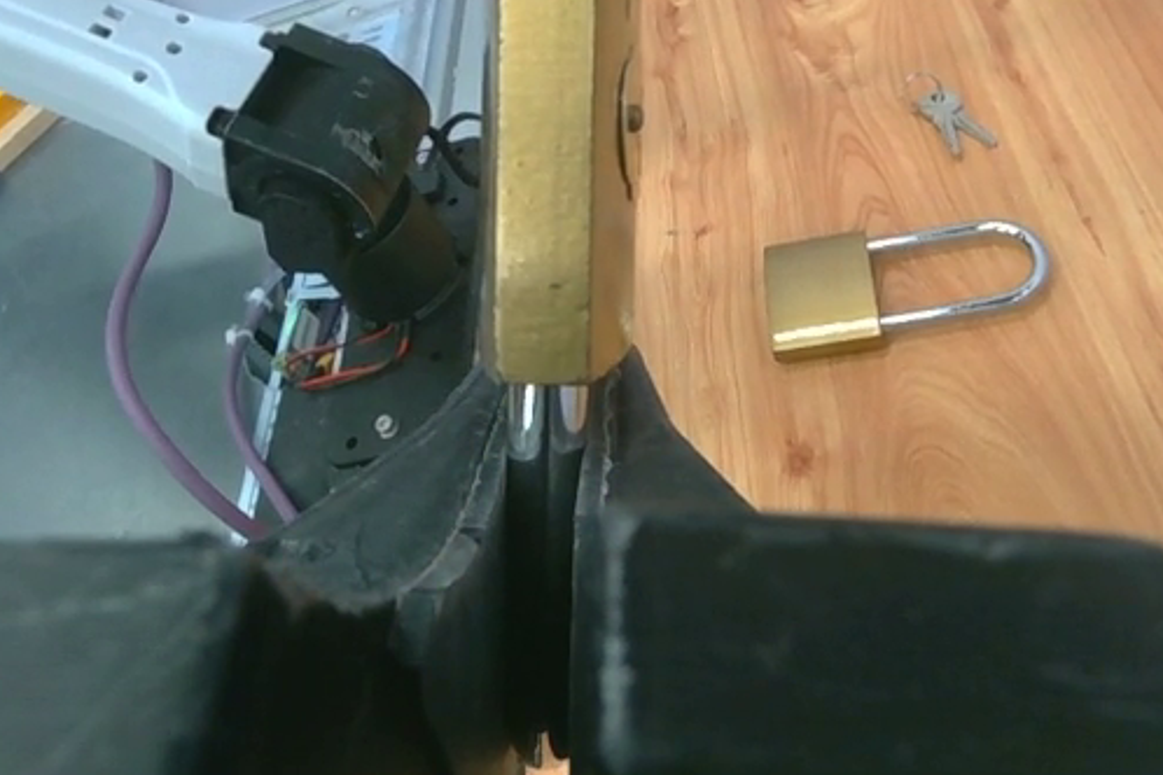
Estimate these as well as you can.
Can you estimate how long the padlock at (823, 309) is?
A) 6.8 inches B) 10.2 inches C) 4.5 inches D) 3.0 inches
C
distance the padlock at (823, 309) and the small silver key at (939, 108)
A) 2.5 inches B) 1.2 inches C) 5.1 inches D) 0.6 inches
C
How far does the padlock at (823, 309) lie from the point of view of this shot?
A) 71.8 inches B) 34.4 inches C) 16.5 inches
C
